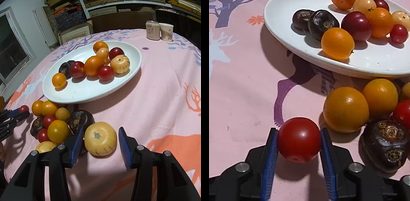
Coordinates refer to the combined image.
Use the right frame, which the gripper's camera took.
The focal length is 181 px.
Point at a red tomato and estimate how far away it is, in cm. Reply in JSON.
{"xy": [299, 139], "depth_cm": 10.4}
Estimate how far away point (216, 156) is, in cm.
13.0
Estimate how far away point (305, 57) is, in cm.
18.0
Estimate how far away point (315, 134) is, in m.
0.11
